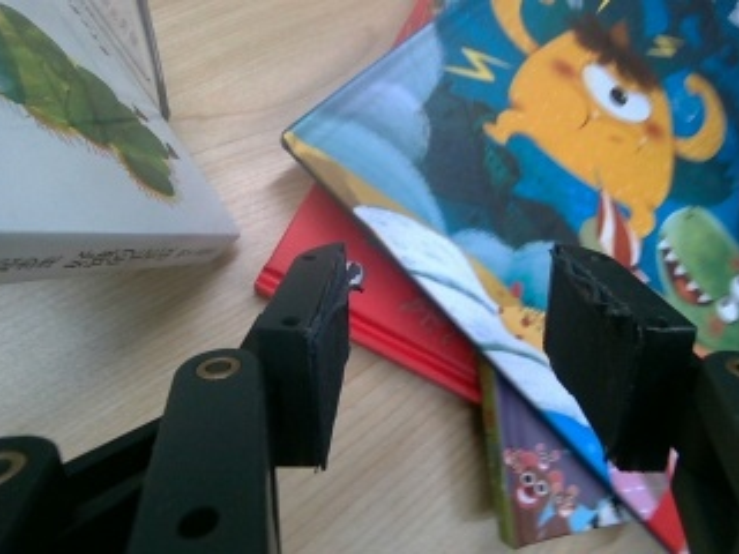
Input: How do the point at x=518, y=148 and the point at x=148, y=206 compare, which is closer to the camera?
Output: the point at x=148, y=206
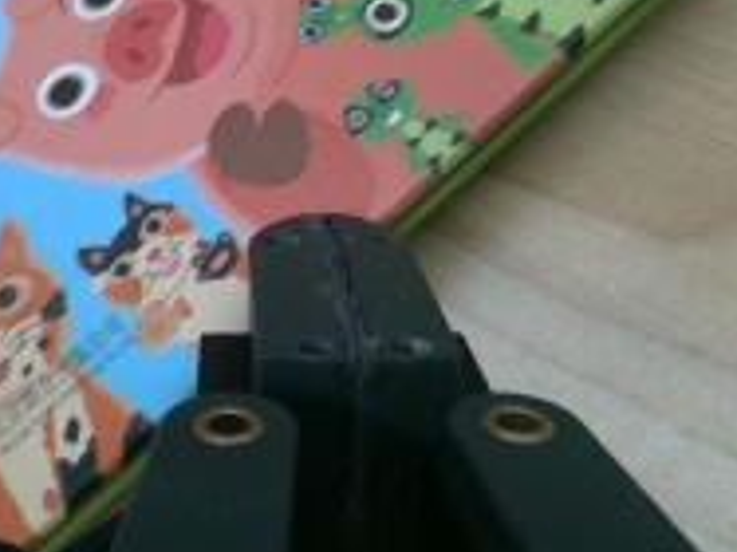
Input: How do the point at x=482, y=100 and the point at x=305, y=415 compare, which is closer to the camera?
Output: the point at x=305, y=415
